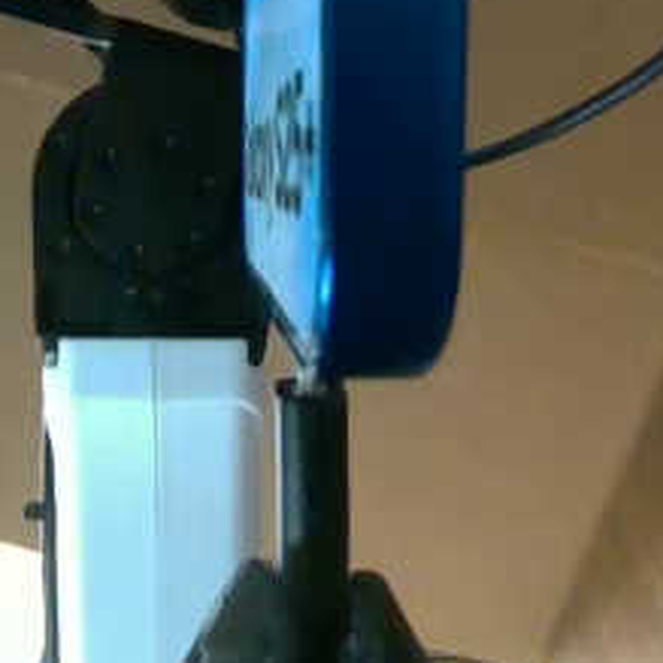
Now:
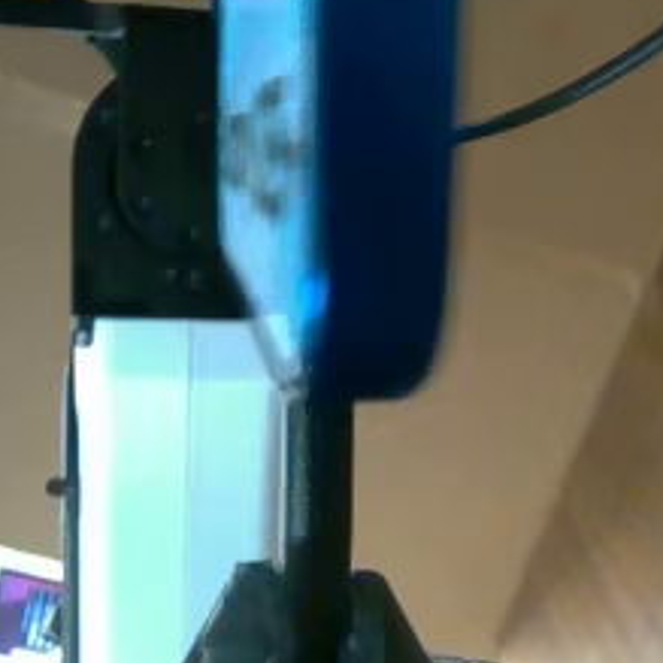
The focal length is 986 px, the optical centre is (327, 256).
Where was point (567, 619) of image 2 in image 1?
[616, 635]
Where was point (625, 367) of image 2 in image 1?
out of view
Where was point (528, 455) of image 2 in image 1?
[576, 462]
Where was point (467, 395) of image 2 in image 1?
[511, 400]
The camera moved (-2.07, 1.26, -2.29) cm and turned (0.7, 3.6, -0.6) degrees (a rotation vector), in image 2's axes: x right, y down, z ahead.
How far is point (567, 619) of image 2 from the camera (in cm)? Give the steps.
In image 1: (616, 635)
Lens distortion: small
Without the rotation = (616, 635) rotated by (-0.7, -3.6, 0.6) degrees = (547, 645)
Disparity in y = 645 - 619 = 26 px
Pixels from centre = 645 - 256 = 389 px
Depth = (focal length · move down - pixels from centre · move ahead) / disparity = (986 · 1.26 - 389 · (-2.29)) / 26 = (1242.36 - (-890.81)) / 26 = 2133.17 / 26 = 82.0 cm
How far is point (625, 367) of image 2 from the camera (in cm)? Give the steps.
In image 1: out of view, so can't triangulate
Depth by eye ≈ 83.4 cm
